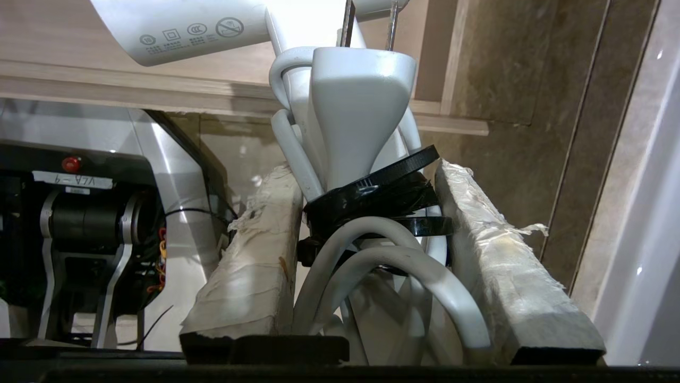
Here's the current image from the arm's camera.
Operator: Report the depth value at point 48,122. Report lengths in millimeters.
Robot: 558 millimetres
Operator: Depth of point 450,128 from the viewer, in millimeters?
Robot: 474 millimetres
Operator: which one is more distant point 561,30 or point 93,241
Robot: point 93,241
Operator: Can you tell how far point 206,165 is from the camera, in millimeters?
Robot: 697 millimetres
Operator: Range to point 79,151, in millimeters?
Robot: 596 millimetres
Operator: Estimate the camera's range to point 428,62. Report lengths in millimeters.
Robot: 583 millimetres
